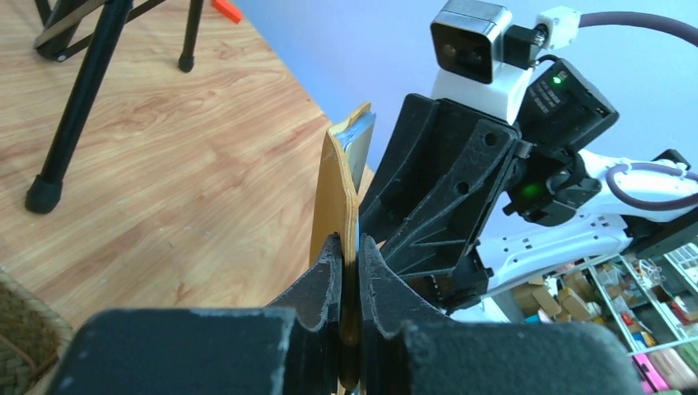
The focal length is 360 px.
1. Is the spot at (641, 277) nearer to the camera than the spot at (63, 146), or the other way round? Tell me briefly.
The closer one is the spot at (63, 146).
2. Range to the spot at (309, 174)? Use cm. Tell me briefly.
57.0 cm from the camera.
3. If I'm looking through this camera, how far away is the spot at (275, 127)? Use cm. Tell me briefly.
Roughly 56.5 cm.
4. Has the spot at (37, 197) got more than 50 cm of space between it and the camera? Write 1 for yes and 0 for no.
0
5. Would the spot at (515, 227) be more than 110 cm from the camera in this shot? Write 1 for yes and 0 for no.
0
